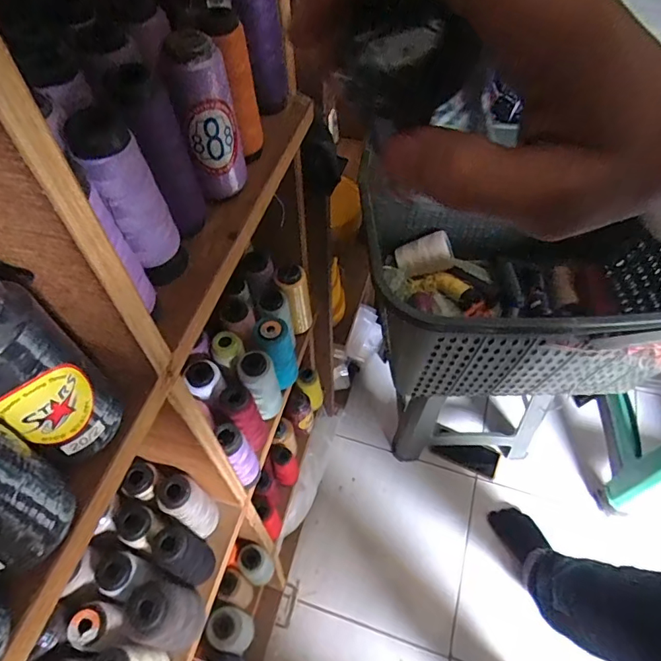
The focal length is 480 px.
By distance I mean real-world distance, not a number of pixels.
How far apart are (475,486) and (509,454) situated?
0.120m

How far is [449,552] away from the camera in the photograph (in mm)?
1157

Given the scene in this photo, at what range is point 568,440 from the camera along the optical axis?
122.7cm

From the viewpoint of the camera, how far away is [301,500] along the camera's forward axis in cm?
101.1

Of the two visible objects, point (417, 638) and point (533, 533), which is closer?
point (417, 638)

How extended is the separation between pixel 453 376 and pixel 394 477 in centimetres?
57.7

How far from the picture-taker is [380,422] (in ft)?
4.187

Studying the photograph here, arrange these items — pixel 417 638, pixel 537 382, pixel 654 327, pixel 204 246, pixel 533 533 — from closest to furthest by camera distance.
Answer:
pixel 204 246, pixel 654 327, pixel 537 382, pixel 417 638, pixel 533 533

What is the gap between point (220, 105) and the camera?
1.073 ft

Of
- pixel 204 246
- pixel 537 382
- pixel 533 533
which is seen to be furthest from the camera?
pixel 533 533

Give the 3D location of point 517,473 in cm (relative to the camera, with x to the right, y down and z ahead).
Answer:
(48.3, 36.9, 124.3)

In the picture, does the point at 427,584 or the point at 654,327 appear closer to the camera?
the point at 654,327

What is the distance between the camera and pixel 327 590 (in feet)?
3.588

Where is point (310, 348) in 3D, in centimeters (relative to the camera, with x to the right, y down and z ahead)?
(-3.7, 3.4, 88.5)

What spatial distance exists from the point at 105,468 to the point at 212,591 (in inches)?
12.38

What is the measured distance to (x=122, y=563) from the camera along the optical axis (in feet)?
1.420

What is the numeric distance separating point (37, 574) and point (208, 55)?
0.315 metres

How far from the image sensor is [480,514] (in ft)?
3.967

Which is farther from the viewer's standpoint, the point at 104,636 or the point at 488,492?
the point at 488,492

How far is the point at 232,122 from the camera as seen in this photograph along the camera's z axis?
1.123 feet

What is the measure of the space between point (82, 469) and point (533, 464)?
3.965ft

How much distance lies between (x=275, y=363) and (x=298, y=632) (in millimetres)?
775

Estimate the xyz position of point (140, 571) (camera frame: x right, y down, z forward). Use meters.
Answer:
(-0.182, 0.230, 0.459)
